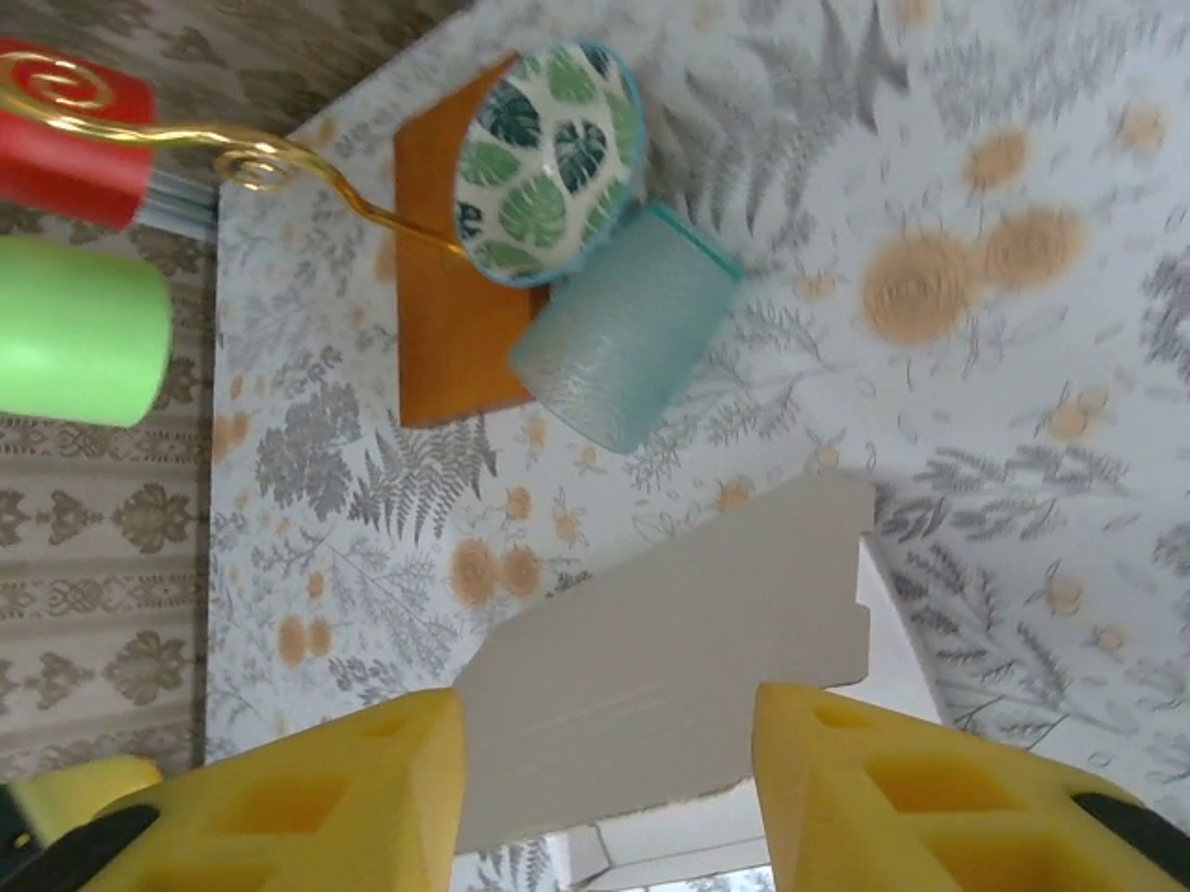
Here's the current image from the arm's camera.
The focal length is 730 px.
> Down or up in the picture: which way must the teal textured cup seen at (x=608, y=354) go to end up at the leaf-pattern bowl seen at (x=551, y=158)?
Up.
> Is the gripper opening of 0.06 metres too narrow to fit around the teal textured cup? Yes or no?
Yes.
